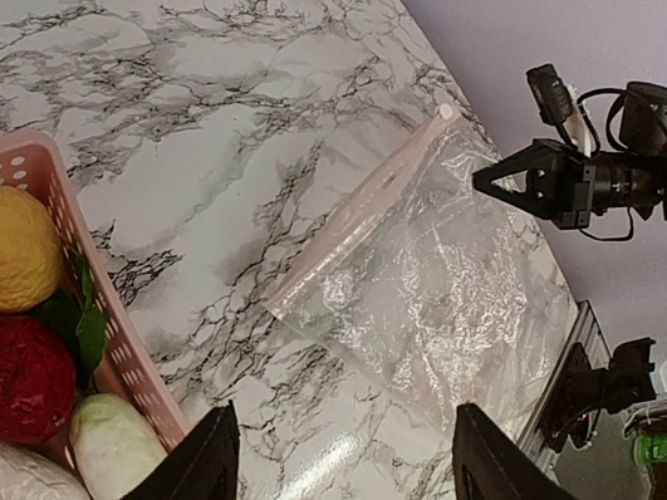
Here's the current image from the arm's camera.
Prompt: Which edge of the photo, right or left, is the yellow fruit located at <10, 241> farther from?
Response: Right

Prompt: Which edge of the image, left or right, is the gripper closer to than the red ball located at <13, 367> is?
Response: Right

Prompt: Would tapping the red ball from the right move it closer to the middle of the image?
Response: No

